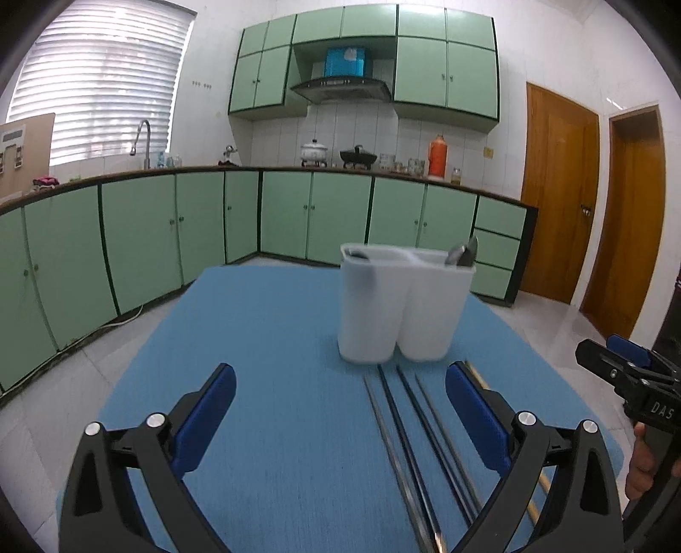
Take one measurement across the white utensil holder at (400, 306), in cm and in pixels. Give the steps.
True size: about 13.6 cm
Edge pixels: (405, 247), (410, 360)
Apparent size = sqrt((410 - 405)^2 + (360 - 247)^2) = 113 px
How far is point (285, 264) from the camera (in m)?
2.070
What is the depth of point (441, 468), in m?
0.167
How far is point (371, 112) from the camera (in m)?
1.922
